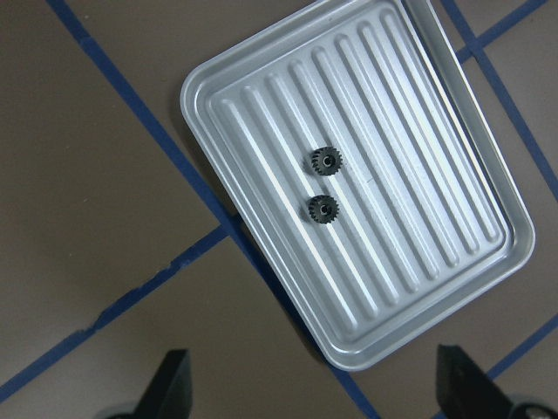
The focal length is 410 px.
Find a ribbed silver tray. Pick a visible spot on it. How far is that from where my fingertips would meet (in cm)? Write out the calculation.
Where the fingertips would meet: at (310, 355), depth ~ 16.0 cm
Ribbed silver tray: at (435, 131), depth ~ 31.8 cm
Ahead = object depth - fingertip depth = 31.8 - 16.0 = 15.8 cm
Right of the fingertips ~ 10.9 cm
Down from the fingertips ~ -11.9 cm
Total distance = sqrt(ahead**2 + right**2 + down**2) = sqrt(15.8**2 + 10.9**2 + (-11.9)**2) = 22.6 cm
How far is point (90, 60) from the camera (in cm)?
27.8
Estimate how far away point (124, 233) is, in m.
0.293
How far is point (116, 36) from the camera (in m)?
0.279
